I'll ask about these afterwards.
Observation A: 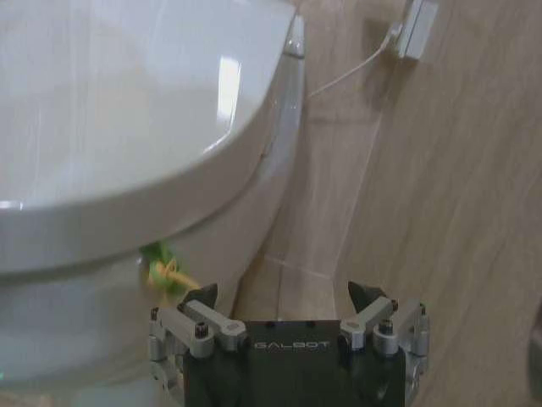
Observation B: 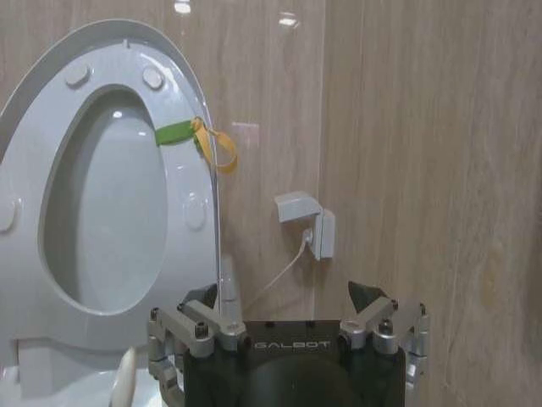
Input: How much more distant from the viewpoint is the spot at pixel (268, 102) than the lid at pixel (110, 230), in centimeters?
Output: 30.8 cm
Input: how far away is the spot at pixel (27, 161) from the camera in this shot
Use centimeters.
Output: 45.5 cm
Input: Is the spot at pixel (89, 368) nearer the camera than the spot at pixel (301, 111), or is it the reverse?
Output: the spot at pixel (89, 368)
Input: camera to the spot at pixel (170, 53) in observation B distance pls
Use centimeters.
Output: 53.0 cm
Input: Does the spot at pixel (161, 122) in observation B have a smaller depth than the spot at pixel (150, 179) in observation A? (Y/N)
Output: N
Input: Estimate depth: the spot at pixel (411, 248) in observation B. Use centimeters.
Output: 43.3 cm
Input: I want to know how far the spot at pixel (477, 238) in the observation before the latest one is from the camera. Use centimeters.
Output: 34.8 cm
